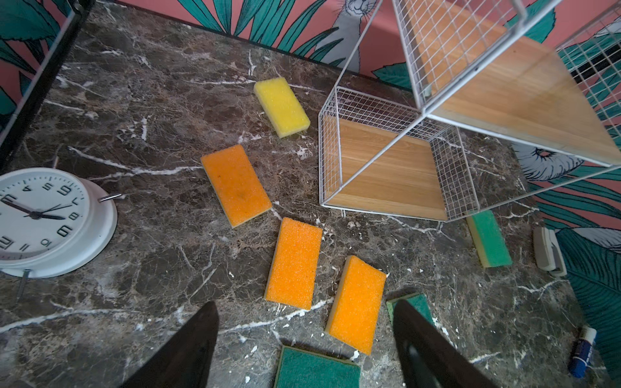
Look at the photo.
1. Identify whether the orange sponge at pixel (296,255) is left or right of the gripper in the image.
left
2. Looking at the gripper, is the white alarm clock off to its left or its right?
left
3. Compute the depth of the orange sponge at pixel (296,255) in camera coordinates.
about 33.7 cm
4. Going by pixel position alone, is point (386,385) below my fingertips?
yes
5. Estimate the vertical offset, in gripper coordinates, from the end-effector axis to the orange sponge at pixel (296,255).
down: 15.1 cm
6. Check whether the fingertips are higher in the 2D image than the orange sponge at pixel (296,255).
no
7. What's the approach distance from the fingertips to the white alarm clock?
about 13.4 cm
